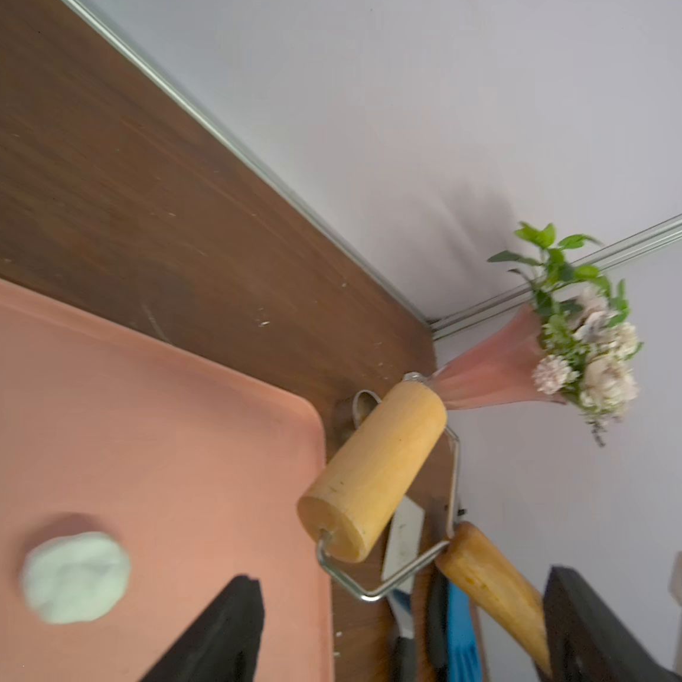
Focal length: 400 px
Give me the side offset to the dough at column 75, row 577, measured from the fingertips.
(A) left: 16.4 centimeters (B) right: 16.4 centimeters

A

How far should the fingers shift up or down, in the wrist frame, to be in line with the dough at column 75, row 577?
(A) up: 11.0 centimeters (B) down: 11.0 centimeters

B

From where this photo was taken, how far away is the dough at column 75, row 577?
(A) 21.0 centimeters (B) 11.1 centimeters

A

